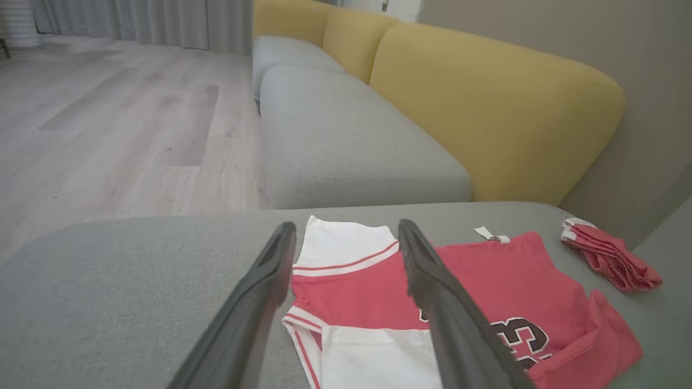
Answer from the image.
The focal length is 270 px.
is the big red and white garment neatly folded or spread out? spread out, a bit crumpled
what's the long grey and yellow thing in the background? it's a sofa with a grey seat and a yellow back.
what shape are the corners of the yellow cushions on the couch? they're softly rounded.
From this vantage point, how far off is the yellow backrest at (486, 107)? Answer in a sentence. The depth at the yellow backrest at (486, 107) is 31.7 inches.
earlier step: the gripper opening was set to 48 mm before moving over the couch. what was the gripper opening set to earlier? it was set to 48 mm.
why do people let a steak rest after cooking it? resting helps the meat hold on to its juices when you cut it.
